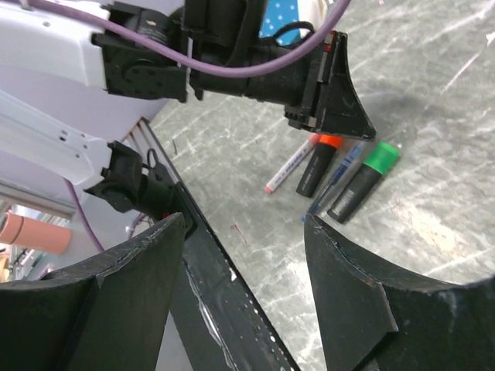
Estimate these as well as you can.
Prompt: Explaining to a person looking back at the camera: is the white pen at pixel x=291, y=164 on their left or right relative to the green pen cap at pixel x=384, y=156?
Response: Right

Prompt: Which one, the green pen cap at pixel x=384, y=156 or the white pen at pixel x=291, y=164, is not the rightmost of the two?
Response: The white pen

